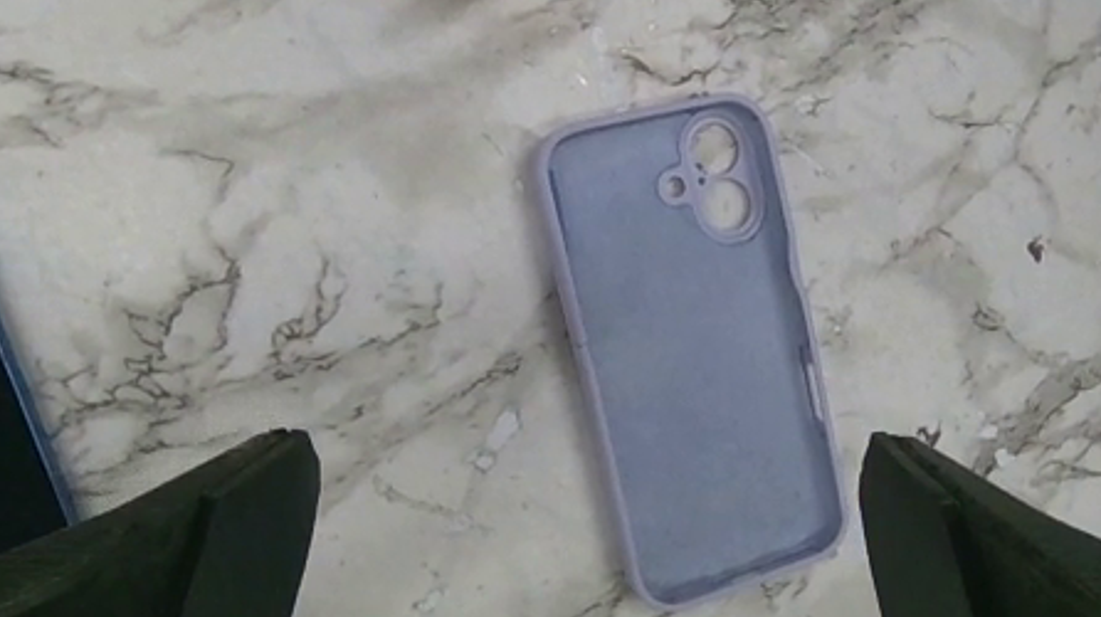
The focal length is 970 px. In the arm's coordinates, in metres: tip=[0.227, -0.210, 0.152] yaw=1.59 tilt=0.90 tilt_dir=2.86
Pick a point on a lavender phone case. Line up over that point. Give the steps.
Lavender phone case: at (689, 334)
Where the gripper would land: (438, 386)
Error right in the picture: about 0.078 m
Error up in the picture: about 0.013 m
Picture right, in the arm's axes = (cos(yaw), sin(yaw)) = (cos(1.59), sin(1.59)) = (-0.019, 1.000)
Picture up, in the arm's axes = (-sin(yaw), cos(yaw)) = (-1.000, -0.019)
Move = error right * picture right + error up * picture up = 0.078 * (-0.019, 1.000) + 0.013 * (-1.000, -0.019) = (-0.014, 0.078) m
Target = tip + move = (0.227, -0.210) + (-0.014, 0.078) = (0.213, -0.132) m
Length of the move = sqrt((-0.014)^2 + 0.078^2) = 0.079 m
Lined up before the move (within 0.02 m)? 0.079 >= 0.02, so no
